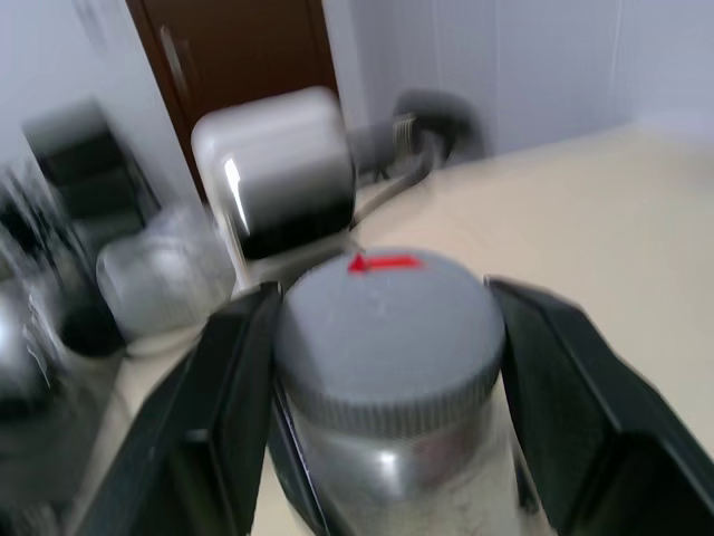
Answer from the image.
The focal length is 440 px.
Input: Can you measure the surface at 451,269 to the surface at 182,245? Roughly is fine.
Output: about 0.19 m
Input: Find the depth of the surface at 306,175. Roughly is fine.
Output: about 0.12 m
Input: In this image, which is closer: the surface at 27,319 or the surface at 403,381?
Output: the surface at 403,381
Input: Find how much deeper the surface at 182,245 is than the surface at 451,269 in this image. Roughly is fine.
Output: about 0.15 m
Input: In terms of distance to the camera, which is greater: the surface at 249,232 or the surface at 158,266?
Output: the surface at 158,266
